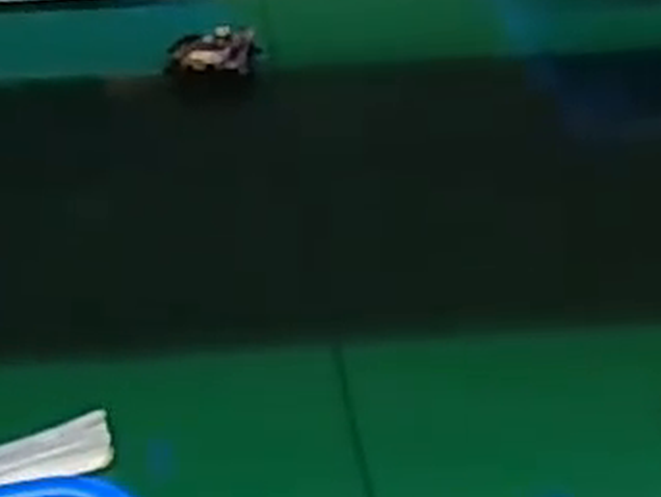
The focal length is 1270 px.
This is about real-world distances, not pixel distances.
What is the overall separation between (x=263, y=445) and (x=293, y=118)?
1.104ft

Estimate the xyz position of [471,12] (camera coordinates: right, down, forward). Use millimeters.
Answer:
(85, -144, 778)

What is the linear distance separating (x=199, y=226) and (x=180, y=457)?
1.023ft

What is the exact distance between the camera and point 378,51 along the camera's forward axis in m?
0.774

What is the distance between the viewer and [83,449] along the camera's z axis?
440mm

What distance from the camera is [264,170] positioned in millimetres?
759

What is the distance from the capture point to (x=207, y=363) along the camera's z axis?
49.4 centimetres

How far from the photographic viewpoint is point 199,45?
2.114 feet

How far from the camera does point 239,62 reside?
2.105 feet

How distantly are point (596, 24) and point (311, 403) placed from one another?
385mm

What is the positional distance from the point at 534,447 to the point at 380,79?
0.368 m

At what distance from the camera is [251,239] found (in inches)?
30.36

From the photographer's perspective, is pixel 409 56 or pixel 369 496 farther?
pixel 409 56

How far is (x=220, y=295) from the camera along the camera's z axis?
0.767 meters

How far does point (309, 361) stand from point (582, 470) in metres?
0.109

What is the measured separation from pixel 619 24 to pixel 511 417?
1.184 feet

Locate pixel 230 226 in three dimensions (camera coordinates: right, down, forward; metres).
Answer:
(-0.060, -0.013, 0.759)

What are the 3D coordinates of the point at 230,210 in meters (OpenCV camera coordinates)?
(-0.060, -0.022, 0.757)

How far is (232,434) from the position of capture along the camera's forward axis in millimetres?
462

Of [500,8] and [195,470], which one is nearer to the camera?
[195,470]
